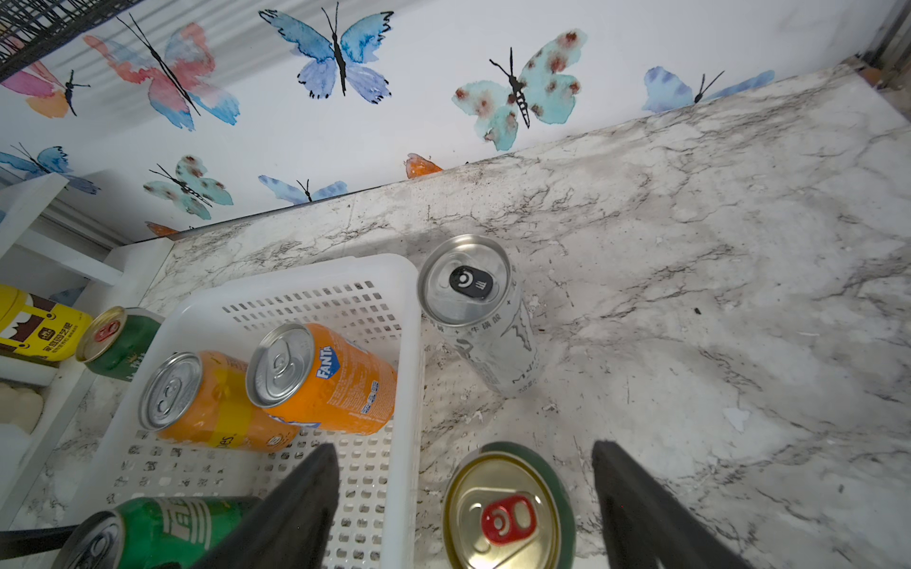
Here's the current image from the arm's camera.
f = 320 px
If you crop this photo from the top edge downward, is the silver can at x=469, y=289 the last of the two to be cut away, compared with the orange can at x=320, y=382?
No.
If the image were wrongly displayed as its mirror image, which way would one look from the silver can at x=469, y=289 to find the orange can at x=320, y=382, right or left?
Right.
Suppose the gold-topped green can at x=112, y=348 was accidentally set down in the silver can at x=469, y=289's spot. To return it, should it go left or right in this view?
Left.
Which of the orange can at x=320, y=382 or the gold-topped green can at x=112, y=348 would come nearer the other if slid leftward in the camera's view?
The orange can.
